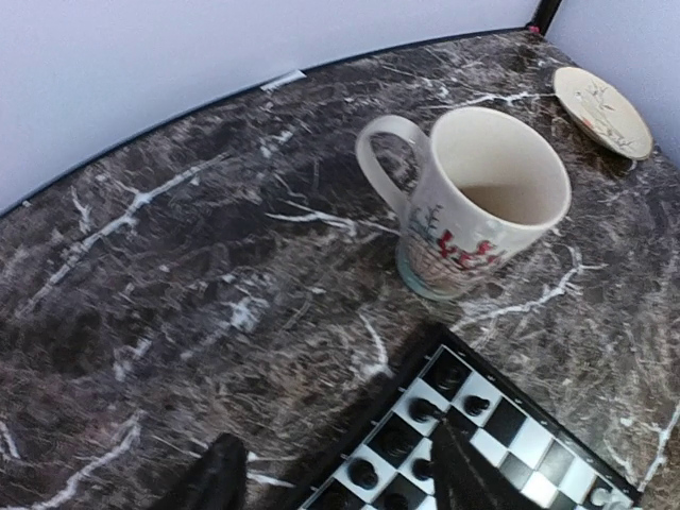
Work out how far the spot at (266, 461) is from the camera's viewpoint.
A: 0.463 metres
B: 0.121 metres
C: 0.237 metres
C

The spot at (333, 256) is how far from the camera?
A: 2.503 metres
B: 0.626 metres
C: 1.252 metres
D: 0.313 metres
D

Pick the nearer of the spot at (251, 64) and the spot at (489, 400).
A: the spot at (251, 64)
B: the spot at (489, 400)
B

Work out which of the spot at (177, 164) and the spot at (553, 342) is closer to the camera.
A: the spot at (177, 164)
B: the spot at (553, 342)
B

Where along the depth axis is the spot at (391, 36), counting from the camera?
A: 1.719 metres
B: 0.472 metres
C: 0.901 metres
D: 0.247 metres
B

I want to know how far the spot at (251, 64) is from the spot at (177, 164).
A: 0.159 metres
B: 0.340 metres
A

